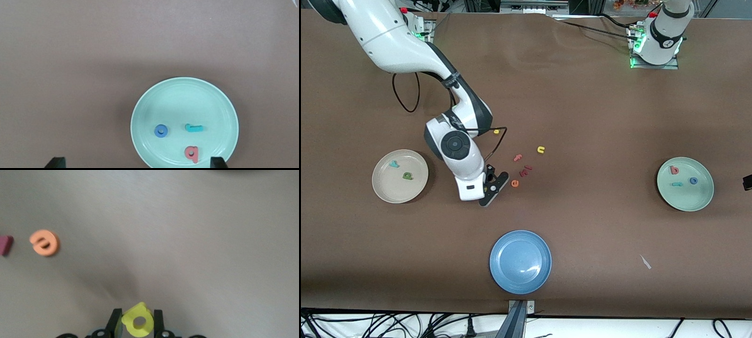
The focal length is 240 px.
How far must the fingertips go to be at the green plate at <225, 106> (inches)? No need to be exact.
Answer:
~13 inches
